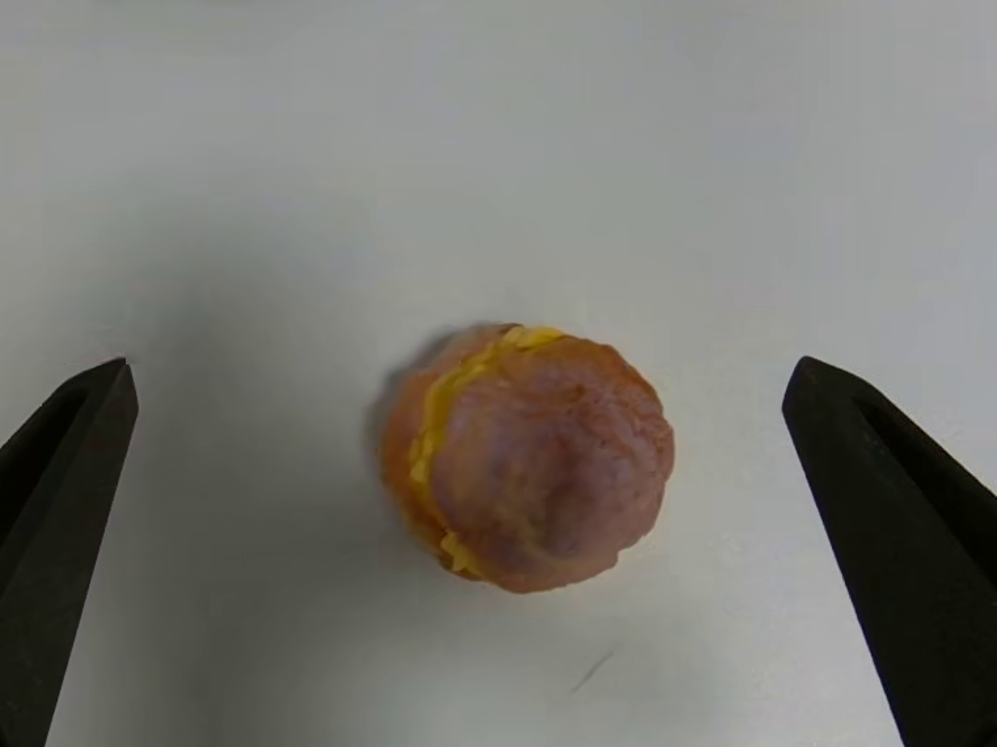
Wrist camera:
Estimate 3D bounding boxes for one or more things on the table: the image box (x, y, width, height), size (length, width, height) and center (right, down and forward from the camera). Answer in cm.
1. small brown sandwich toy: [380, 325, 295, 269]; [7.0, 6.8, 6.2]; [0.6, 2.4, 23.7] cm

